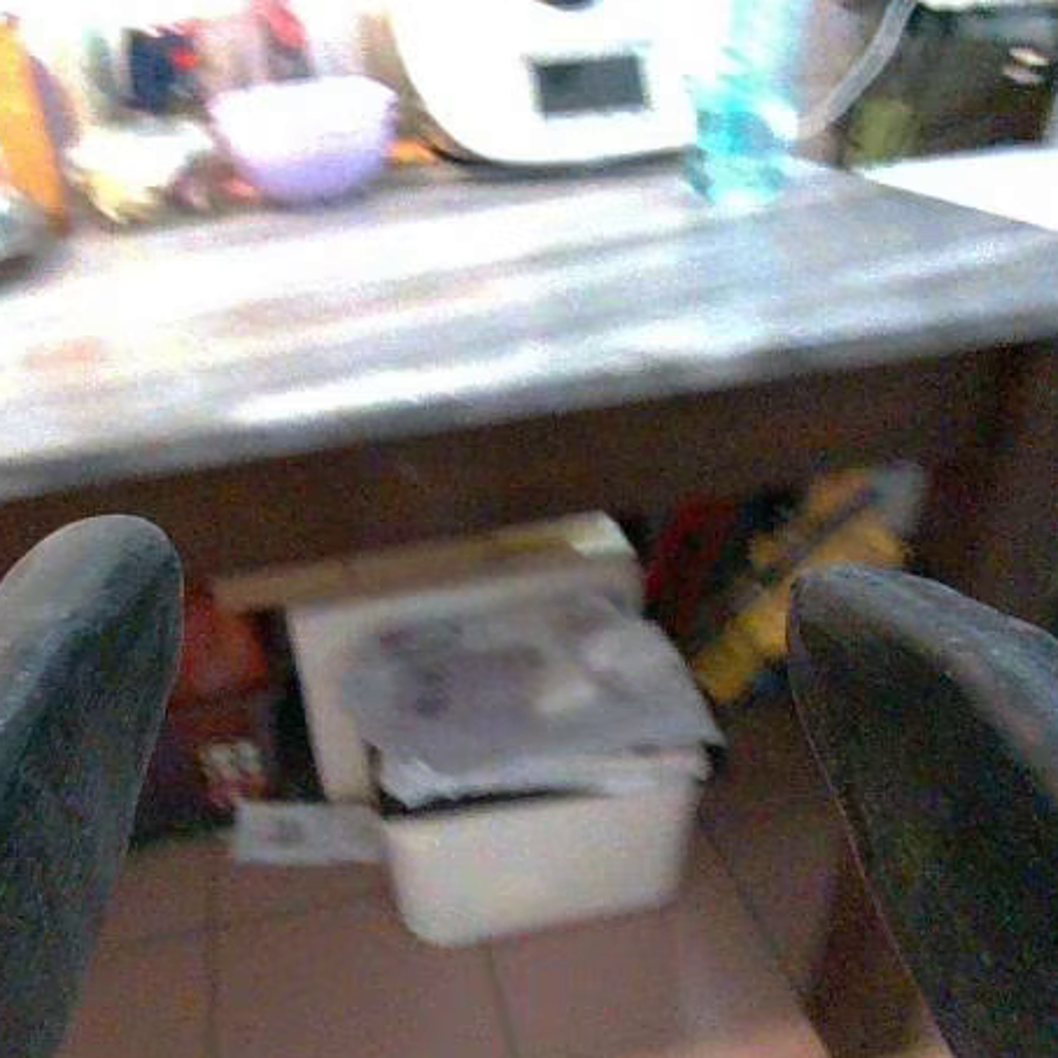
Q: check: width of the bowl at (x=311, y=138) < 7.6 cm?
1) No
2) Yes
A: 1
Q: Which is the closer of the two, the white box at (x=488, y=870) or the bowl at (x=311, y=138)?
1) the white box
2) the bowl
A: 2
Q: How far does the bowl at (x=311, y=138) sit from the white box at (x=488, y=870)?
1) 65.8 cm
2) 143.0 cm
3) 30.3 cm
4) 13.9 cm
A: 1
